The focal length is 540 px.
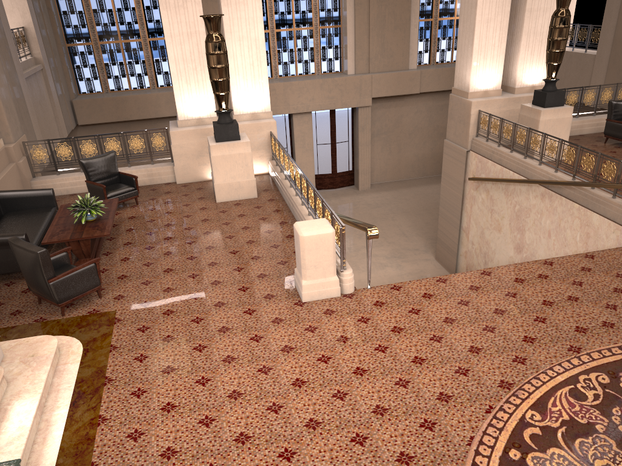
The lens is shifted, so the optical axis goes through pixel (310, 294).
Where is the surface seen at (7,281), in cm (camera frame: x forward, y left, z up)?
(681, 386, 16)

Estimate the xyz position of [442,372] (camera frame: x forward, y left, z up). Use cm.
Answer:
(479, -118, -70)

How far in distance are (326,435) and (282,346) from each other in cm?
130

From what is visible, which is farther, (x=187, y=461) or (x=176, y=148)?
(x=176, y=148)

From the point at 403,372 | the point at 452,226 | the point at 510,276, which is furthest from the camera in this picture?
the point at 452,226

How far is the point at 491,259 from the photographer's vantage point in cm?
1090

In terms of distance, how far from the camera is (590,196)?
790cm

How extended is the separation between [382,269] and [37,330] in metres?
8.78

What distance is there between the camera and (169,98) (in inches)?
611

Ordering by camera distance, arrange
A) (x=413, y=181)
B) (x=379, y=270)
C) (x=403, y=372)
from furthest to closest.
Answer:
1. (x=413, y=181)
2. (x=379, y=270)
3. (x=403, y=372)

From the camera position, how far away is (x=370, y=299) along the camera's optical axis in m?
5.97

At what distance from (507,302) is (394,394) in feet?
6.56

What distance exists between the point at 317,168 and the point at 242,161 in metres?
9.57

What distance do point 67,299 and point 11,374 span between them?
4.19 feet

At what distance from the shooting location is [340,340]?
5.31m

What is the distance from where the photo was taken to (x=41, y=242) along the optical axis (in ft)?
22.2

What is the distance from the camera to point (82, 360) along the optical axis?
523 cm

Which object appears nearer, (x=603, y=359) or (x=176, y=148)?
(x=603, y=359)

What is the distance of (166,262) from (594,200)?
6190mm

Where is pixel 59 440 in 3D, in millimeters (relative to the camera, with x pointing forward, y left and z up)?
(4277, 2008, -1167)

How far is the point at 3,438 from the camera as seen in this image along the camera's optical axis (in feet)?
13.5

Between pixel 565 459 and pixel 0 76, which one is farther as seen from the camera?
pixel 0 76

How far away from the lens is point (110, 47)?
50.5ft
